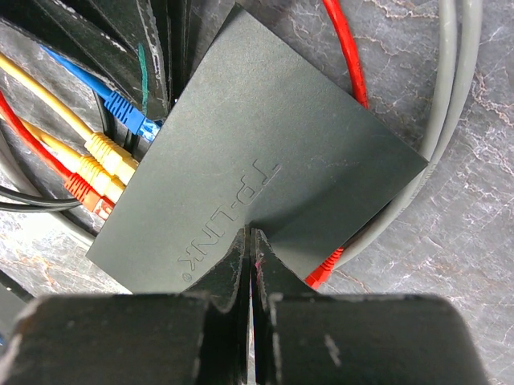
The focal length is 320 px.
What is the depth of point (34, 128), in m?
0.175
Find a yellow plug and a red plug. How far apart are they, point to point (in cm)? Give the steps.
Yellow plug: at (116, 160), depth ~ 16.6 cm
Red plug: at (322, 273), depth ~ 16.9 cm
Offset in the image plane ~ 12.5 cm
Depth offset = 16.9 - 16.6 = 0.3 cm
Total distance = sqrt(offset in the image plane**2 + depth offset**2) = sqrt(12.5**2 + 0.3**2) = 12.5 cm
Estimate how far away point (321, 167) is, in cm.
13.5
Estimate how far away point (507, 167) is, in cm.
15.1
